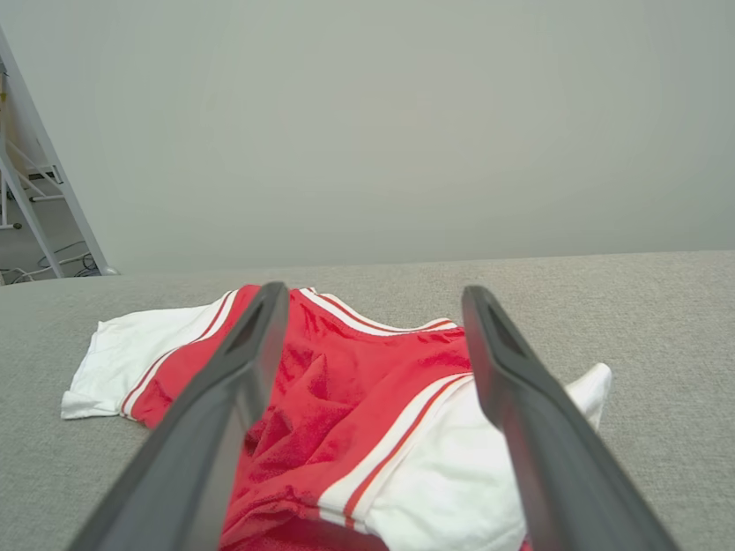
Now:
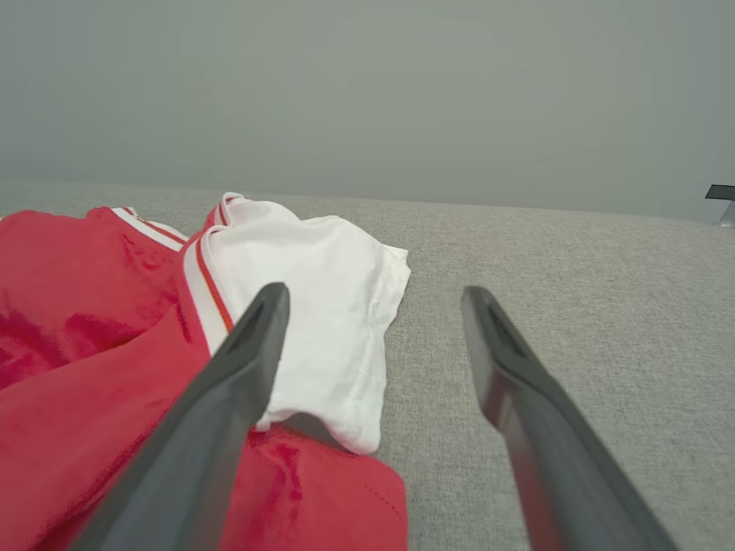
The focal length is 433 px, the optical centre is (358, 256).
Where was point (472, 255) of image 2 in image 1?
[581, 292]
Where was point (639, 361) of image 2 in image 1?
[727, 353]
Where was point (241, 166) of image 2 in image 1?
[356, 243]
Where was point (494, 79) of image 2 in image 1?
[566, 152]
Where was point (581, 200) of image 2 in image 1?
[660, 242]
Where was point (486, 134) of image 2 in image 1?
[564, 196]
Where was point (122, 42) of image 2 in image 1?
[265, 160]
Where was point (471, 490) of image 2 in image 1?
[620, 435]
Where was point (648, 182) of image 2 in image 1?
[720, 220]
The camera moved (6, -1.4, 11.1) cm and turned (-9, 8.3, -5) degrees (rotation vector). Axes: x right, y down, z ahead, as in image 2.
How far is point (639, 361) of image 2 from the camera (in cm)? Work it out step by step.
Match in image 1: (727, 353)
Lens distortion: too large to triangulate
Estimated depth: about 20.7 cm
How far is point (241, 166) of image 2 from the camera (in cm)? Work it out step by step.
Match in image 1: (356, 243)
Lens distortion: small
Corrected for the turn = (356, 243) rotated by (9, -8.3, 5) degrees = (296, 171)
Parallax in x = 296 - 241 = 55 px
Pixels from centre = 296 - 358 = -62 px
Depth = (focal length * move right - pixels from centre * move ahead) / parallax = (433 * 6 - (-62) * 11.1) / 55 = (2598 - (-688.2)) / 55 = 3286.2 / 55 = 59.7 cm
